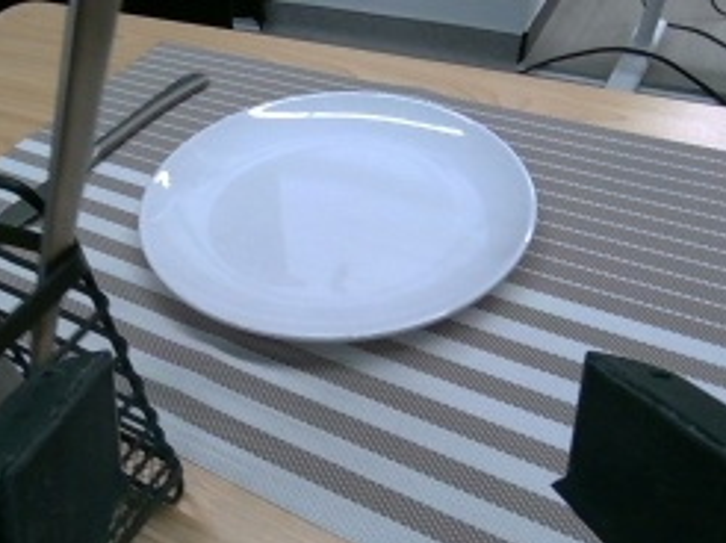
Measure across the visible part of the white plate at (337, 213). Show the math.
Physical size ≈ 19.7 cm
Edge pixels: (143, 232), (535, 202)
Size in pixels = √((535 - 143)² + (232 - 202)²) = 393 px
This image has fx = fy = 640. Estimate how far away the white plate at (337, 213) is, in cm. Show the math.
Distance from the camera = focal length · physical size / size in pixels = 640 · 19.7 / 393 = 32.1 cm
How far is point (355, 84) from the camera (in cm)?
43.8
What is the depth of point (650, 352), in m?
0.27
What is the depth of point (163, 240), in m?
0.33
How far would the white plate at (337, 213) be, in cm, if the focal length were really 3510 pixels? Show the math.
Distance from the camera = focal length · physical size / size in pixels = 3510 · 19.7 / 393 = 175.9 cm
